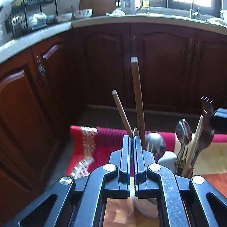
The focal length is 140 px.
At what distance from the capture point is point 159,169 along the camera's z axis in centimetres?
7.8

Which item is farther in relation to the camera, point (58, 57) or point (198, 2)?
point (198, 2)

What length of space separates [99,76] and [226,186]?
3.294 feet

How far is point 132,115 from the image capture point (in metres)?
1.159

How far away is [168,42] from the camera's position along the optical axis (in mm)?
735

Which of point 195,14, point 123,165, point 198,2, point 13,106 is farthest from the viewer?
point 198,2

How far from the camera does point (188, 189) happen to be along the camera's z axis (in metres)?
0.064

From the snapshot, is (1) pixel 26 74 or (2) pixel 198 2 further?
(2) pixel 198 2

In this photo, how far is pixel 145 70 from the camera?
0.907 m

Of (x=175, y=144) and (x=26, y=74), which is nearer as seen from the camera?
(x=175, y=144)

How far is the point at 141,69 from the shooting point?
2.991ft

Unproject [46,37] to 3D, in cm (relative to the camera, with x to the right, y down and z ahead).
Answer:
(-37.3, -39.6, 61.1)

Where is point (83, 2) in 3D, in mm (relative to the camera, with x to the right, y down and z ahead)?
(-351, -1119, 1092)

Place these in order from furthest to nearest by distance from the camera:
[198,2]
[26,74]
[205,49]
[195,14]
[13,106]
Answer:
[198,2] > [195,14] > [205,49] > [26,74] > [13,106]

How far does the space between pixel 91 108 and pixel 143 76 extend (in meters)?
0.575

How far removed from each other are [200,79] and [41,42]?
102.3 cm

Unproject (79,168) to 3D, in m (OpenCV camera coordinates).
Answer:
(-0.093, 0.146, 0.345)

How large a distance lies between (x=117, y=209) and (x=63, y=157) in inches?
29.65

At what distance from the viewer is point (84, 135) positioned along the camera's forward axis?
1.234ft

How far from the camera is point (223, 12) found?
601 mm

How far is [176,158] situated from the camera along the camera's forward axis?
0.196 metres

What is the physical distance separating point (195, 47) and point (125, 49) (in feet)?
1.496

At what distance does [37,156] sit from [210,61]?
47.80 inches
